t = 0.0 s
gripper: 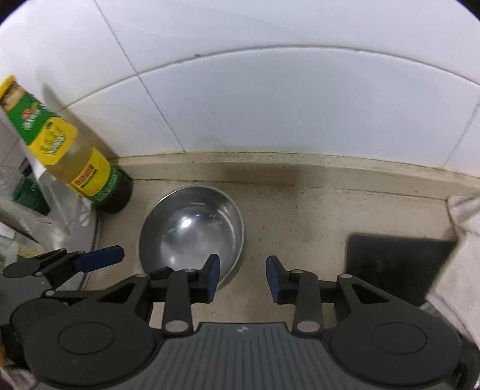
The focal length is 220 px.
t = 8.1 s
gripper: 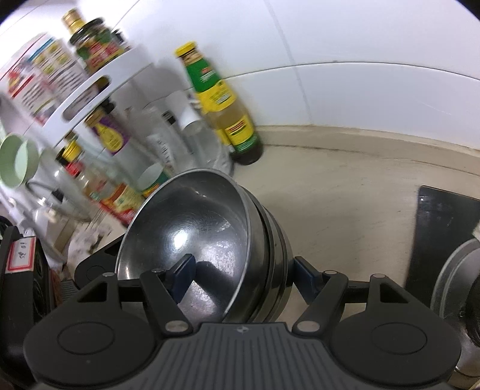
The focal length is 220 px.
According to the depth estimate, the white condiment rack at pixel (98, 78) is 0.22 metres from the camera.
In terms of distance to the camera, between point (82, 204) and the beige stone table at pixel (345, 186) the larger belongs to point (82, 204).
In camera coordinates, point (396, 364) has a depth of 0.04 metres.
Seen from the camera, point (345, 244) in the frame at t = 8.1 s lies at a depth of 0.28 metres.
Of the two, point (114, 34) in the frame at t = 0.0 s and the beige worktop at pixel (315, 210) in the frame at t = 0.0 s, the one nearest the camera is point (114, 34) in the frame at t = 0.0 s.
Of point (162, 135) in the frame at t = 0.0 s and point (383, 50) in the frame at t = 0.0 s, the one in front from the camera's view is point (383, 50) in the frame at t = 0.0 s.
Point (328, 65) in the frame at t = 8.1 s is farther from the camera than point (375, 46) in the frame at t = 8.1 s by 0.07 metres.
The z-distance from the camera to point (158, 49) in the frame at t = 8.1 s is 0.38 metres.
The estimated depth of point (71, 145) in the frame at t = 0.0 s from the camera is 0.21 metres.
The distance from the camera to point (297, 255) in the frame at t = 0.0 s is 0.23 metres.
